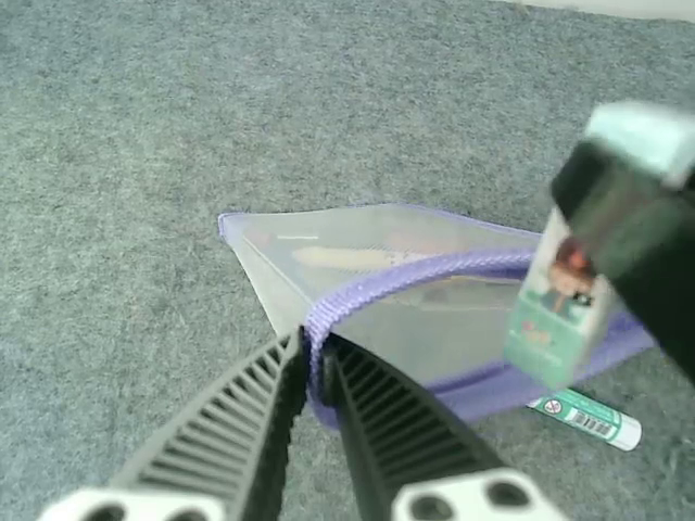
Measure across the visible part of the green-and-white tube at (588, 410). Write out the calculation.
Physical size ≈ 1.9 cm
Edges: (580, 429), (593, 400)
Size in the image = sqrt((593 - 580)^2 + (429 - 400)^2) = 32 px
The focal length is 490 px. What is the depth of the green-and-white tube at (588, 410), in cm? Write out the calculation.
Depth = focal length * physical size / size in the image = 490 * 1.9 / 32 = 29.1 cm
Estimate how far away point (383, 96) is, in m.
0.378
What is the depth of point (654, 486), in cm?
29.0
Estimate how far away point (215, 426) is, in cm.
9.2
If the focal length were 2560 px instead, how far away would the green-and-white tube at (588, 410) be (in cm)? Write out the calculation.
Depth = focal length * physical size / size in the image = 2560 * 1.9 / 32 = 152.0 cm
